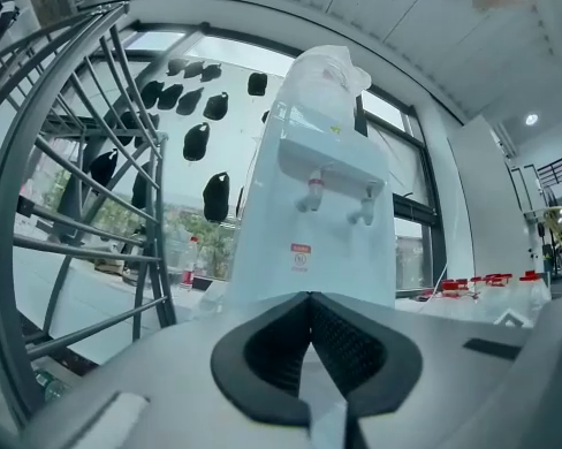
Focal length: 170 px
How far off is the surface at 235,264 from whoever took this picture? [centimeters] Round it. The depth is 21 centimeters.
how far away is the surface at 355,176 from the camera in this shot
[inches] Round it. Close to 12 inches.
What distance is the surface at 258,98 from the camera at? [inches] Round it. I'd say 41 inches.
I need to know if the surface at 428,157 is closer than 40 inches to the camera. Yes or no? no
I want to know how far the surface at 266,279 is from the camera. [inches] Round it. It's 9 inches away.
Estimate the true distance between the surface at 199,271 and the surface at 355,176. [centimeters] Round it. roughly 77 centimeters
